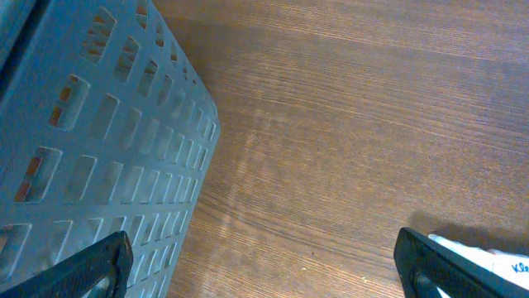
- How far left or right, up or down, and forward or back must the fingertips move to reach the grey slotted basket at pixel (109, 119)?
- left 9.1 cm / up 1.9 cm / forward 7.8 cm
